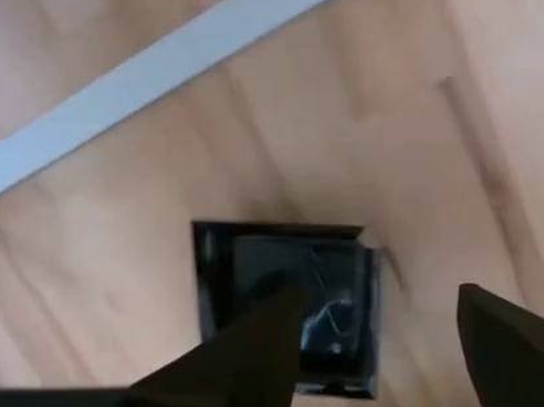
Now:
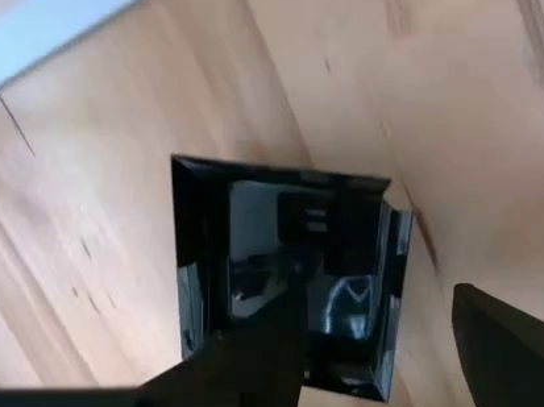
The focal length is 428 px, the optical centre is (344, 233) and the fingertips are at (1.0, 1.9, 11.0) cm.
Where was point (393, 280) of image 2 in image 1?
[371, 304]
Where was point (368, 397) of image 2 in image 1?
[358, 396]
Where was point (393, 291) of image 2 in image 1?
[372, 312]
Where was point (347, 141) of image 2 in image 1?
[325, 196]
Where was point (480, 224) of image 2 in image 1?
[432, 252]
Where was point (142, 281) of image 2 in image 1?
[164, 326]
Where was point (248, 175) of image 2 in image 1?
[249, 231]
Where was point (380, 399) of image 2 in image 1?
[369, 398]
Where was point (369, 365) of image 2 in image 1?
[358, 369]
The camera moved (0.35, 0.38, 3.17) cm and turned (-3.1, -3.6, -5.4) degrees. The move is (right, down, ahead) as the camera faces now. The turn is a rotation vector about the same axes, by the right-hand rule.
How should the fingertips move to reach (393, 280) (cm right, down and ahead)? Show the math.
Match in image 1: (371, 304)
Lens distortion: small
Corrected for the turn = (371, 304) rotated by (3.1, 3.6, 5.4) degrees = (392, 284)
Shift in y = 284 - 280 = 4 px, too small to triangulate
Depth by eye ~ 10.8 cm
Right of the camera = (x - centre x) * depth / focal length = (393 - 344) * 10.8 / 428 = 1.2 cm
Down from the camera = (y - centre y) * depth / focal length = (280 - 233) * 10.8 / 428 = 1.2 cm
From the fingertips = (right, down, depth) - fingertips = (1.2, 1.2, 10.8) - (1.0, 1.9, 11.0) = (0.2, -0.7, -0.2) cm
Would the fingertips close on that exact spot? yes
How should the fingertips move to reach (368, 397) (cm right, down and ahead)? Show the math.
Match in image 1: (358, 396)
Lens distortion: small
Corrected for the turn = (358, 396) rotated by (3.1, 3.6, 5.4) degrees = (370, 372)
Shift in y = 372 - 397 = -25 px
Pixels from centre = 372 - 233 = 139 px
Depth = (focal length * move down - pixels from centre * move ahead) / shift = (428 * 0.38 - 139 * 3.17) / (-25) = (162.64 - 440.63) / (-25) = -277.99 / (-25) = 11.1 cm
Right of the camera = (x - centre x) * depth / focal length = (368 - 344) * 11.1 / 428 = 0.6 cm
Down from the camera = (y - centre y) * depth / focal length = (397 - 233) * 11.1 / 428 = 4.3 cm
From the fingertips = (right, down, depth) - fingertips = (0.6, 4.3, 11.1) - (1.0, 1.9, 11.0) = (-0.4, 2.4, 0.1) cm
Would the fingertips close on that exact spot? no
